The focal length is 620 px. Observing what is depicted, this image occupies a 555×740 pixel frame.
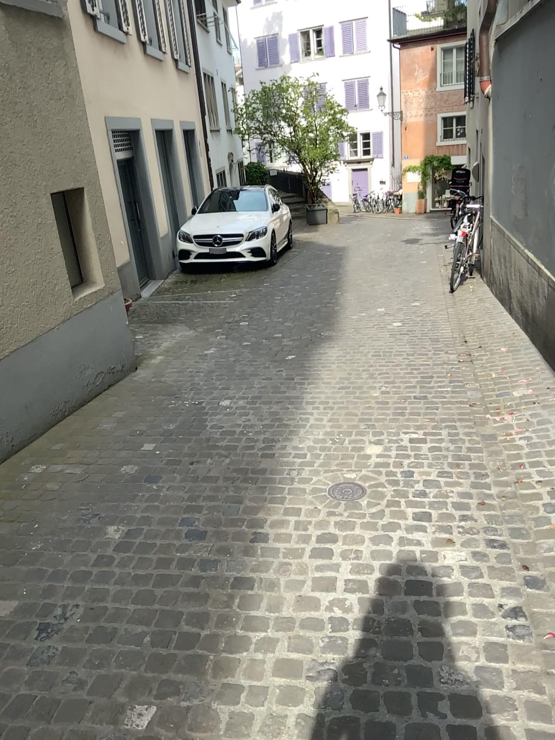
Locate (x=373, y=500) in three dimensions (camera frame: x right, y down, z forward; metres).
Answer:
(0.45, 0.64, 2.87)

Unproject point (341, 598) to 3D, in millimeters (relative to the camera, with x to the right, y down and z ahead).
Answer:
(235, 856, 2227)

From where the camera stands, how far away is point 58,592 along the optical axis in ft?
7.74

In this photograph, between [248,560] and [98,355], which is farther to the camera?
[98,355]

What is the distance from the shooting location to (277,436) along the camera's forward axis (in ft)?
11.9

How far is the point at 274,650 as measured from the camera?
2020 millimetres

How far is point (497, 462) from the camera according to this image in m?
3.12

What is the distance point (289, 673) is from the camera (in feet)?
6.32

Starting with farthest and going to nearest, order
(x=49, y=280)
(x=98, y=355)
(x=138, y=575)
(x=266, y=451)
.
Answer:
(x=98, y=355)
(x=49, y=280)
(x=266, y=451)
(x=138, y=575)

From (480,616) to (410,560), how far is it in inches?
14.2

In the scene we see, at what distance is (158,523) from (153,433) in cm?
106

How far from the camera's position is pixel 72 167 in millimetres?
4535

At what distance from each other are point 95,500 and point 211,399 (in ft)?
4.65

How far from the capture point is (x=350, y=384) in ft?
14.4

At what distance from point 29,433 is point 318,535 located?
7.09 ft

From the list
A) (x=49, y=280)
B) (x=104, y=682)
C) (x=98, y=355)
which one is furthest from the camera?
(x=98, y=355)

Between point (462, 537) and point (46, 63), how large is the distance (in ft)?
12.9

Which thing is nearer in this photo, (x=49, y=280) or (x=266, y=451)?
(x=266, y=451)

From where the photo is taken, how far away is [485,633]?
2.03 metres

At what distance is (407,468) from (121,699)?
1.76 meters

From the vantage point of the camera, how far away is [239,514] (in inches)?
111

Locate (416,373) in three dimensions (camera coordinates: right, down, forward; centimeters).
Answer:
(102, 8, 447)

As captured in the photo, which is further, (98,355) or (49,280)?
(98,355)
